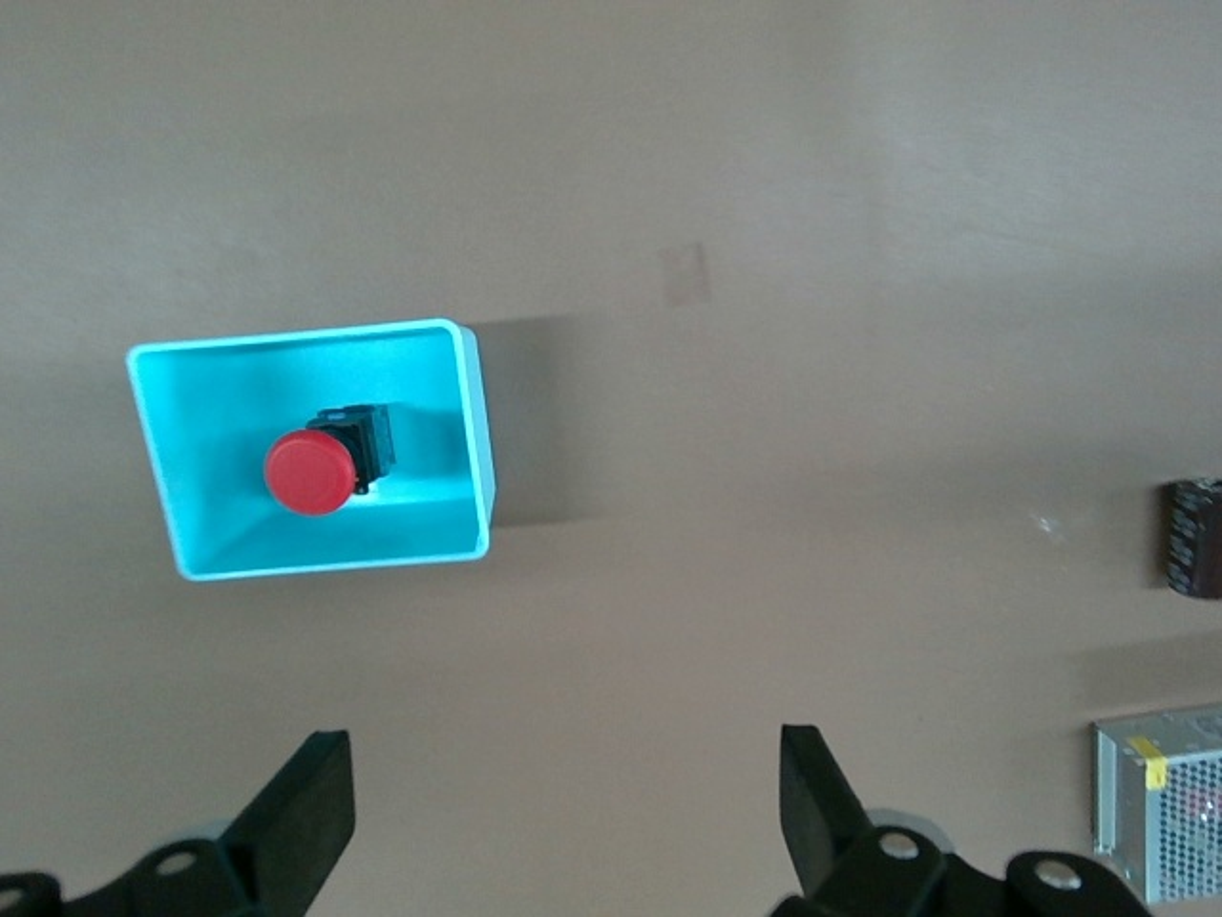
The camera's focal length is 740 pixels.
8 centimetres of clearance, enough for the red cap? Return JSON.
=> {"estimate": true}
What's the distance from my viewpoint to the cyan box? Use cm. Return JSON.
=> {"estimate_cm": 37.0}
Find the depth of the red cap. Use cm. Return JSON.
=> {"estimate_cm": 31.9}
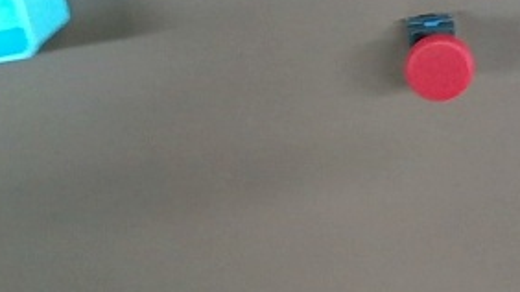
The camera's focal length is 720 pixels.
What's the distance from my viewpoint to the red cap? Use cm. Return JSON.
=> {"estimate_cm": 40.4}
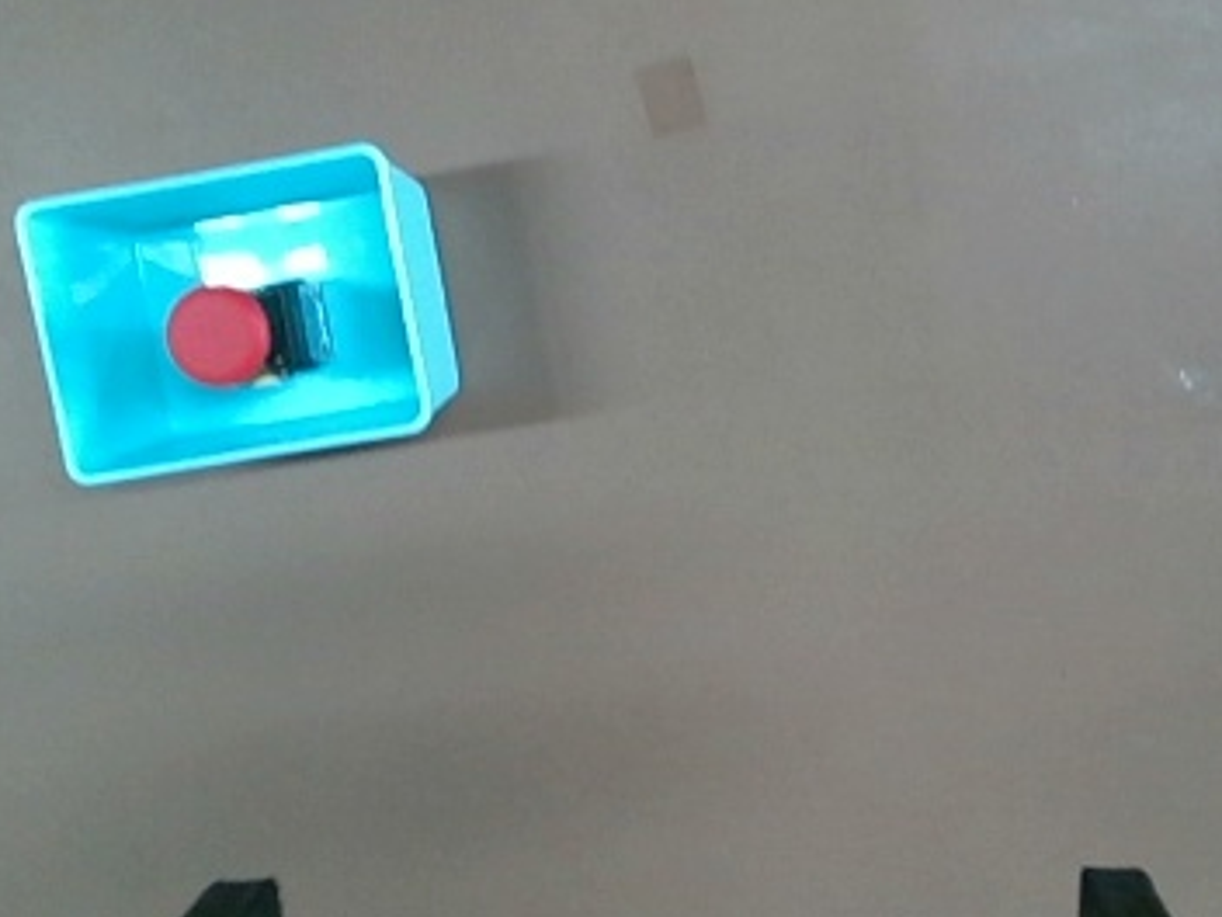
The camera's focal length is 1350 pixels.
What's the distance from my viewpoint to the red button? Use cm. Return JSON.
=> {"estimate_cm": 49.7}
